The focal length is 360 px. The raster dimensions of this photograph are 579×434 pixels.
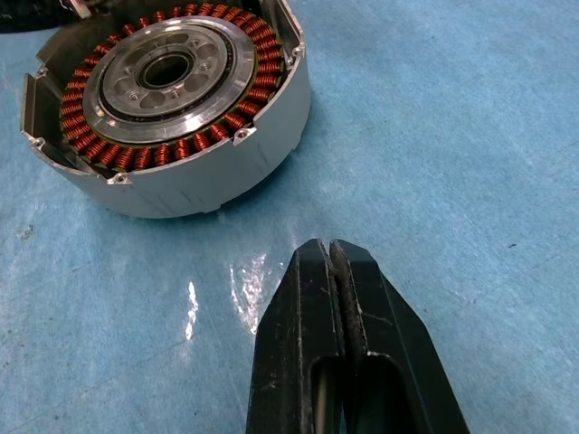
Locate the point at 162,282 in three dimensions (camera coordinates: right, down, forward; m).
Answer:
(-0.040, 0.020, 0.114)

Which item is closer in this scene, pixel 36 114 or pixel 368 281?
pixel 368 281

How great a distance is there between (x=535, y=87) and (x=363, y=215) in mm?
82

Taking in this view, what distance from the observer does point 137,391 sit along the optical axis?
0.10 m

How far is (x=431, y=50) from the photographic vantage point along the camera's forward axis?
14.4 cm

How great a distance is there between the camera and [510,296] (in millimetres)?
100

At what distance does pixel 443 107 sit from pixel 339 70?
4.3cm

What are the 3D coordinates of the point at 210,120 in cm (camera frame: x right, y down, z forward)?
(-2.3, -2.9, 10.5)

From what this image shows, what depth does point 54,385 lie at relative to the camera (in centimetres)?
10.3

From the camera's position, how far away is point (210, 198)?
10.6 cm

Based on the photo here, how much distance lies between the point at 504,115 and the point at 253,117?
8.9cm

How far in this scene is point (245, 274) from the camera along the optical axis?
112mm

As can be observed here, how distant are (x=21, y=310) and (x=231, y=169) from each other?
84 mm

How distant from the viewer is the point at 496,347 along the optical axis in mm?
95

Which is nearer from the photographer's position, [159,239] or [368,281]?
[368,281]

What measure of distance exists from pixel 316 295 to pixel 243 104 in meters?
0.07

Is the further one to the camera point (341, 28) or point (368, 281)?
point (341, 28)

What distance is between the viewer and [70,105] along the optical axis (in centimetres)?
11.8

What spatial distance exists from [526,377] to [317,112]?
10.5 centimetres

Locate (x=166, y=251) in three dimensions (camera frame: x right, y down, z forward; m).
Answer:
(-0.040, 0.011, 0.118)

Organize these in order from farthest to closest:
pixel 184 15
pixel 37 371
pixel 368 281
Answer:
pixel 184 15 > pixel 37 371 > pixel 368 281

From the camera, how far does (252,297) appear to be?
10.8 centimetres

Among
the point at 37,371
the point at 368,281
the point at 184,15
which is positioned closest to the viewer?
the point at 368,281
